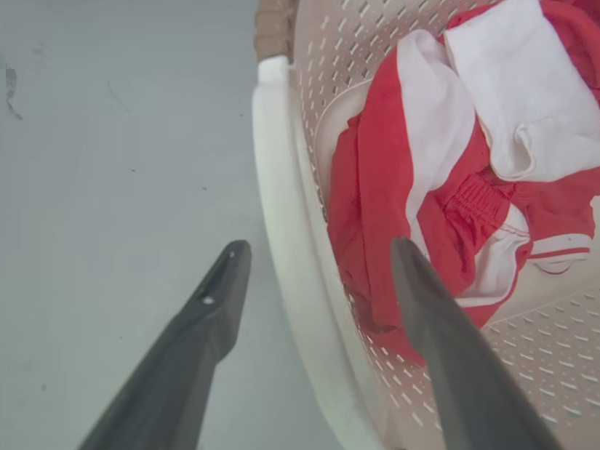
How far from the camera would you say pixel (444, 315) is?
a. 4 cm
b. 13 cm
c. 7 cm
c. 7 cm

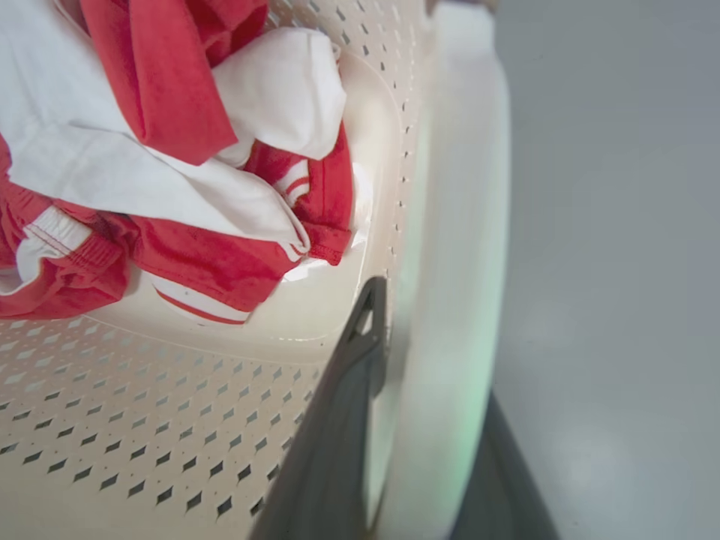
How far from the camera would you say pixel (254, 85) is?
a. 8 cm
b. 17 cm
b. 17 cm

